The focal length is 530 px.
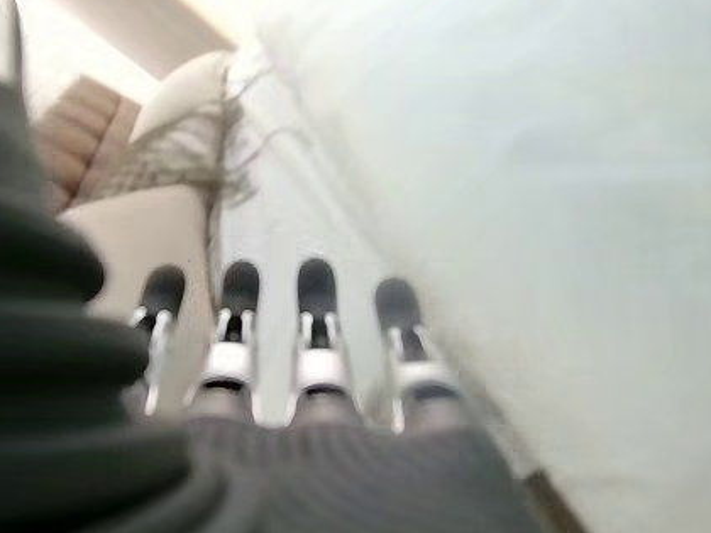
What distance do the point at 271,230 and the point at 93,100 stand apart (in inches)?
62.59

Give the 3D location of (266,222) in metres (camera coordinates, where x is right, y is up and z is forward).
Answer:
(-0.145, 0.074, 0.867)

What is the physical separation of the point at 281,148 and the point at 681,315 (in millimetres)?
757

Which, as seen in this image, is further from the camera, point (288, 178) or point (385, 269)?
point (288, 178)

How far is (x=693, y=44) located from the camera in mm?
425

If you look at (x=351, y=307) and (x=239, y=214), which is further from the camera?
(x=239, y=214)

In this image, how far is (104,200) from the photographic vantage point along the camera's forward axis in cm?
113.2

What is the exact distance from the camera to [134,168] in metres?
1.18

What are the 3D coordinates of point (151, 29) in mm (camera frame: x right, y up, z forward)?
(-1237, 1458, 2994)

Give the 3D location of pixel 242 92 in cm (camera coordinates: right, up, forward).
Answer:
(-31.5, 50.0, 144.6)

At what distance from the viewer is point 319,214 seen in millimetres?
751

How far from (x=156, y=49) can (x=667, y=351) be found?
336.7 cm

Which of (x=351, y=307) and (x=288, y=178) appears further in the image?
(x=288, y=178)

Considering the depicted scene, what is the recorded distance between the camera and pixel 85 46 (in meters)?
2.45

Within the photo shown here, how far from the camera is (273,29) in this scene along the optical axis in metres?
1.11

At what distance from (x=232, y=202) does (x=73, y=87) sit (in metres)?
1.43

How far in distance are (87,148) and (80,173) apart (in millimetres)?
199

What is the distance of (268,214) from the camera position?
878 millimetres

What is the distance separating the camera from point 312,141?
35.78 inches

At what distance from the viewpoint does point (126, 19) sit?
2.87 m

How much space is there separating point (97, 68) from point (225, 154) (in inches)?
68.60
